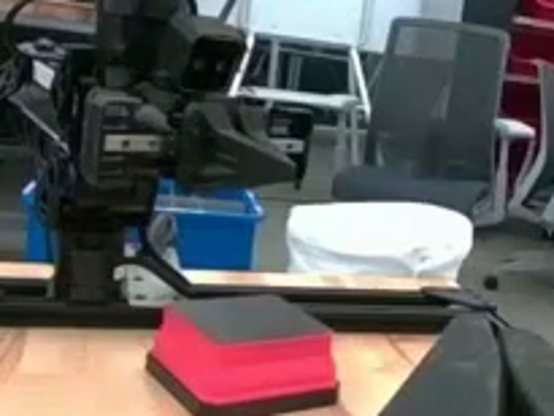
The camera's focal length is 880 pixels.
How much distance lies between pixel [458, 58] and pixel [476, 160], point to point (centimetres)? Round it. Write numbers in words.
Thirty-nine centimetres.
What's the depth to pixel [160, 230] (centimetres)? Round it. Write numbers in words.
Eighty-nine centimetres.
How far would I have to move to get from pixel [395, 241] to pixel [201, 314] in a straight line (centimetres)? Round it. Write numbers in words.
One hundred thirty centimetres.
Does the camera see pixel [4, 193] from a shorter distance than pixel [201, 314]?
No.
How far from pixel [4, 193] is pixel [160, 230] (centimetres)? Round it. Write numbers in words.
Two hundred twenty-two centimetres.
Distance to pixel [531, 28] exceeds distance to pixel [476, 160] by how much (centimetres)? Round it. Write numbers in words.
Ninety-four centimetres.
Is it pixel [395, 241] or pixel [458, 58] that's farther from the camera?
Pixel [458, 58].
